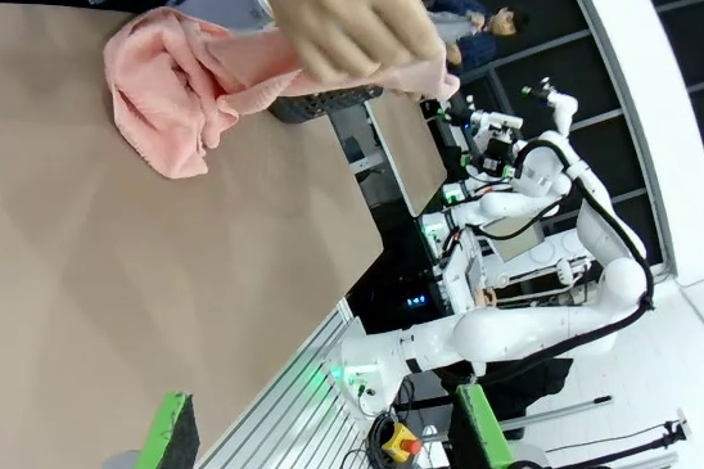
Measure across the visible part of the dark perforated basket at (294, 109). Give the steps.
Actual size ≈ 19.6 cm
Edges: (272, 112), (369, 99)
Size in pixels = √((369 − 272)² + (112 − 99)²) = 98 px
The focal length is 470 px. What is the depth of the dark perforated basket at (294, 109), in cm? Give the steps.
Distance from the camera = focal length × actual size ÷ size in pixels = 470 × 19.6 ÷ 98 = 94.0 cm
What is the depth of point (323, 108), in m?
0.910
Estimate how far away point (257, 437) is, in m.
0.802
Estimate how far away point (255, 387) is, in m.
0.622
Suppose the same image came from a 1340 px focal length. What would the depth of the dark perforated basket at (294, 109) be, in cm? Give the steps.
Distance from the camera = focal length × actual size ÷ size in pixels = 1340 × 19.6 ÷ 98 = 268.0 cm
